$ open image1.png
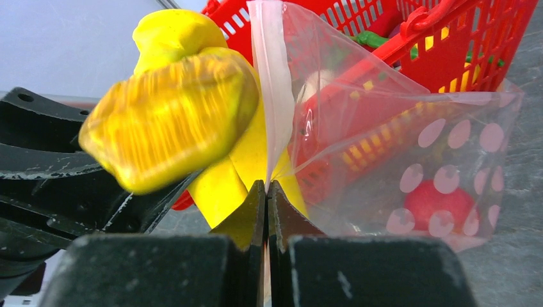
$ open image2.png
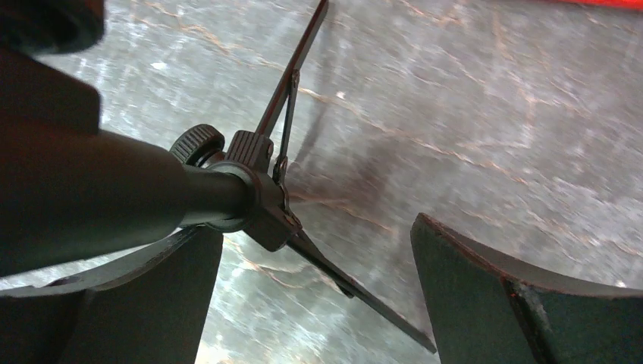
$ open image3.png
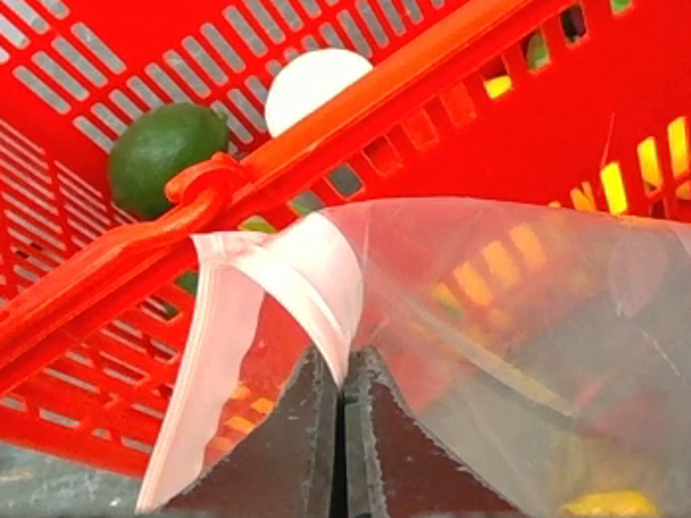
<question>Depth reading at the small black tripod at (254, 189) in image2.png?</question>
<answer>About 11.2 cm from the camera.</answer>
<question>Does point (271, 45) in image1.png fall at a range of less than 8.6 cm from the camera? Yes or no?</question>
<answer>no</answer>
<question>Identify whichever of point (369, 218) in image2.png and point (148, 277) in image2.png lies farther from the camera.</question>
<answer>Point (369, 218) in image2.png is farther.</answer>
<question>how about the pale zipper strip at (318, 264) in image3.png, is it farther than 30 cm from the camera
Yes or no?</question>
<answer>no</answer>
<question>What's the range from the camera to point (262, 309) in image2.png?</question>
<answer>Roughly 17.4 cm.</answer>
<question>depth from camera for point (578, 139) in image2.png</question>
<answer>The depth is 16.4 cm.</answer>
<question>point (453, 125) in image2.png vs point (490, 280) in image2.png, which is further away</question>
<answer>Point (453, 125) in image2.png is further away.</answer>
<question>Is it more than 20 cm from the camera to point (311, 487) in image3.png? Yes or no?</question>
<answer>no</answer>
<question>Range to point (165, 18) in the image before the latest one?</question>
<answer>Its depth is about 18.5 cm.</answer>
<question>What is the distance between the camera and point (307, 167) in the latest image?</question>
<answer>26.6 cm, roughly.</answer>
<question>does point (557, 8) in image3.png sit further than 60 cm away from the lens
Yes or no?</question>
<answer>no</answer>
